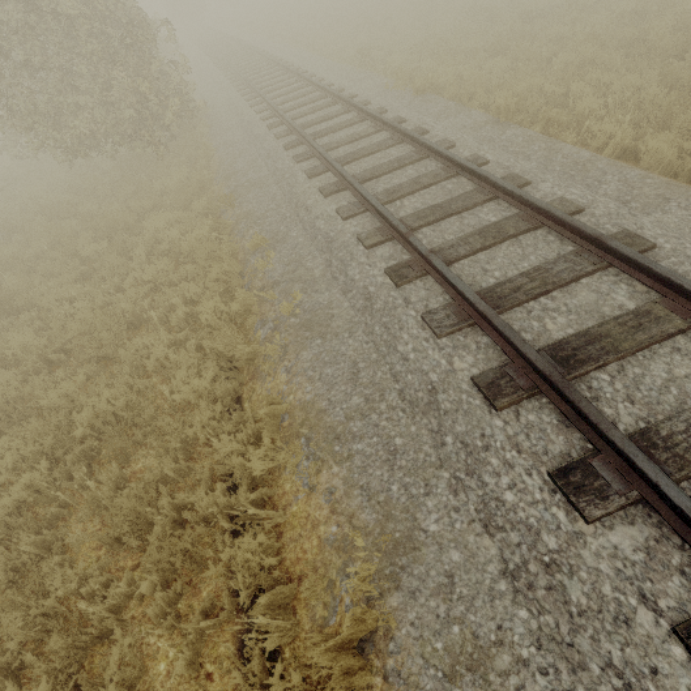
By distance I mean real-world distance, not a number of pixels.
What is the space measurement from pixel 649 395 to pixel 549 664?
2056mm

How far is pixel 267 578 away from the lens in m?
3.54

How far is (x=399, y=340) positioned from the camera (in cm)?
444

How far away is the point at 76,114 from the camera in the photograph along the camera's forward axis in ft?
34.6

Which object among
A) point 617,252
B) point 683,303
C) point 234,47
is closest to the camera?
point 683,303

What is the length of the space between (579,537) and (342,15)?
101 ft

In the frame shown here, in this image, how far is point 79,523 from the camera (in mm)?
4450

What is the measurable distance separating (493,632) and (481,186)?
5.35m

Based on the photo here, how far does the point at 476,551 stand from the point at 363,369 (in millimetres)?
1971

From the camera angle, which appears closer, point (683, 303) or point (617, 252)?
point (683, 303)

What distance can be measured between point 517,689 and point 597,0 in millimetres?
18182

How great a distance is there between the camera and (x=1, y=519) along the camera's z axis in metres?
4.32

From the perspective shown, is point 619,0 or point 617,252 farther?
point 619,0

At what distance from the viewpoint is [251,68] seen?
1725cm

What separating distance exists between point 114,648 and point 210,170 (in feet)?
34.6

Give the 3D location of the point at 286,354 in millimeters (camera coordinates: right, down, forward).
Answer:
(-710, 101, 4957)

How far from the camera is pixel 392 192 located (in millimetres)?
6543

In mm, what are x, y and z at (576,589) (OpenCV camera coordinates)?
(1394, 1475, 2666)

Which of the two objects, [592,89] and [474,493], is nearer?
[474,493]

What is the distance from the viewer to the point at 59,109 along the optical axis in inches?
406

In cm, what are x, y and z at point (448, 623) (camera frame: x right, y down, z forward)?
(65, 177, 277)

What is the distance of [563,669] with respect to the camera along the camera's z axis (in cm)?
253

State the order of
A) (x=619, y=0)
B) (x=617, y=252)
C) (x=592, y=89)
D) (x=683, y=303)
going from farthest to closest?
(x=619, y=0) → (x=592, y=89) → (x=617, y=252) → (x=683, y=303)
